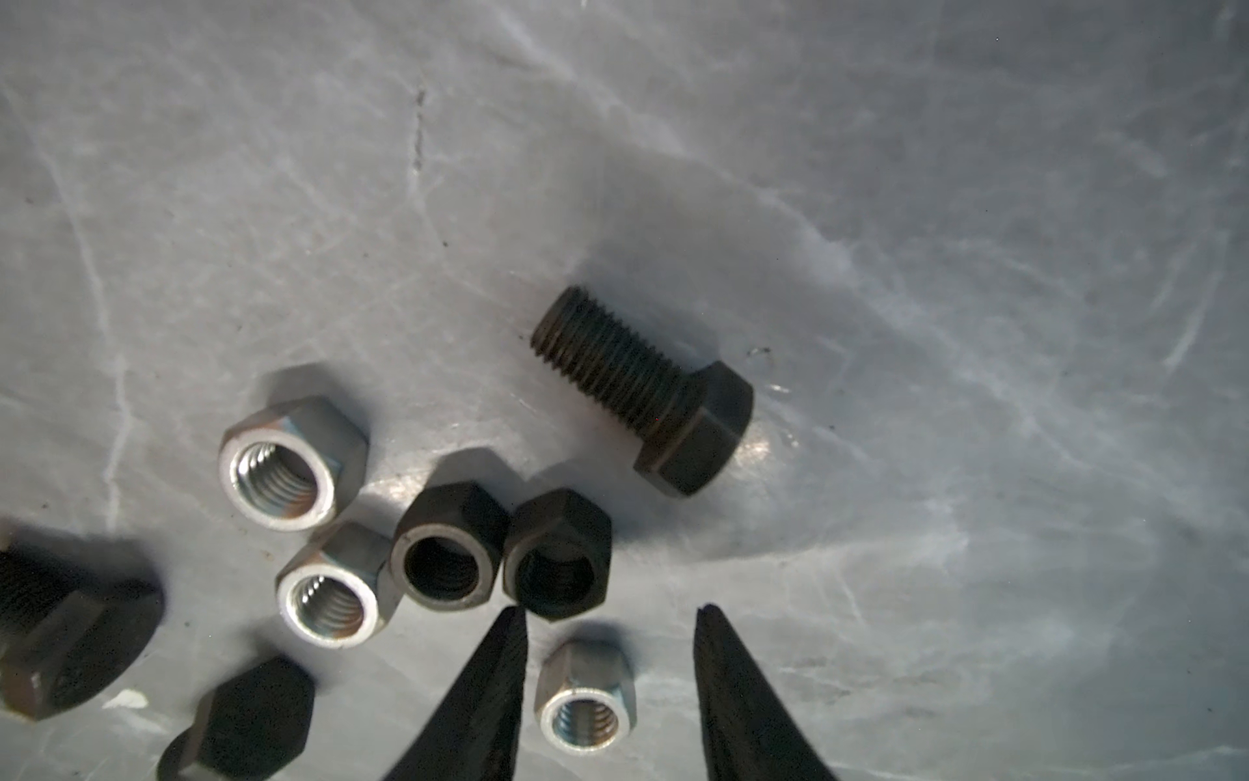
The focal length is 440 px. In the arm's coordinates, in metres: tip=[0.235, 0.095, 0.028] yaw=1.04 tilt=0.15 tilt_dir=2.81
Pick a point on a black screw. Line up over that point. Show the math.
Black screw: pixel (650, 392)
Spot straight below the gripper: (608, 570)
Gap right in the image ≈ 0.007 m
Gap up in the image ≈ 0.051 m
Image right, in the arm's axes = (cos(yaw), sin(yaw)) = (cos(1.04), sin(1.04)) = (0.506, 0.862)
Image up, in the arm's axes = (-sin(yaw), cos(yaw)) = (-0.862, 0.506)
Move = gap right × image right + gap up × image up = 0.007 × (0.506, 0.862) + 0.051 × (-0.862, 0.506) = (-0.040, 0.032) m
New position = tip + move = (0.235, 0.095) + (-0.040, 0.032) = (0.195, 0.127) m
Distance to move = √((-0.040)² + 0.032²) = 0.051 m
Lined up to begin with (within 0.02 m)? 0.051 ≥ 0.02, so no
